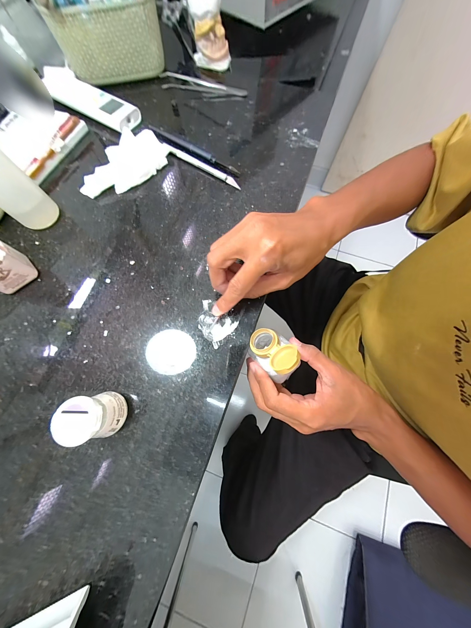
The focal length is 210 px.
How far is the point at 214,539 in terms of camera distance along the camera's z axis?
0.74 m

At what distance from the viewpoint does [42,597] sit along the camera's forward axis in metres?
0.16

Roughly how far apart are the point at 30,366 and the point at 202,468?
20.3 centimetres

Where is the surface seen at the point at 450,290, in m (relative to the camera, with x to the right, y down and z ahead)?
(0.223, -0.025, 0.215)

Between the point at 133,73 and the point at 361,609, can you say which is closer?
the point at 133,73

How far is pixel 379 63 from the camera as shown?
735 millimetres

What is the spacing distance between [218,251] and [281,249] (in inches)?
2.27

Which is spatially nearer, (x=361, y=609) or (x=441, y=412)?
(x=441, y=412)

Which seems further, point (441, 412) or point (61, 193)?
point (61, 193)

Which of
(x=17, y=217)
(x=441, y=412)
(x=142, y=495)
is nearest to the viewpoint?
(x=142, y=495)

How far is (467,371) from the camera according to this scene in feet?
0.60

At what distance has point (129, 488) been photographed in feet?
0.59

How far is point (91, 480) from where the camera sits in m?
0.18

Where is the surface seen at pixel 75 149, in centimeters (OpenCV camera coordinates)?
(-25.0, -25.8, 32.3)

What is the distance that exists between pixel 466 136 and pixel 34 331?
0.51 metres

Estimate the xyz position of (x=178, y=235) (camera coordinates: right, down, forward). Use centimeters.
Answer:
(-7.3, -10.1, 26.6)

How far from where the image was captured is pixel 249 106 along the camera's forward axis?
1.144 ft

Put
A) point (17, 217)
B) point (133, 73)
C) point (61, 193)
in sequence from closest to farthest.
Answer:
point (17, 217), point (61, 193), point (133, 73)

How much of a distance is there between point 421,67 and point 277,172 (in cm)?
110.0

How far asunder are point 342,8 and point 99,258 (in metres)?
0.94

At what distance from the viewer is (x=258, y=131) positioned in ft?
1.08

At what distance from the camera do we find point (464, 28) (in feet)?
2.42

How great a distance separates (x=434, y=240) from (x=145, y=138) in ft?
1.36
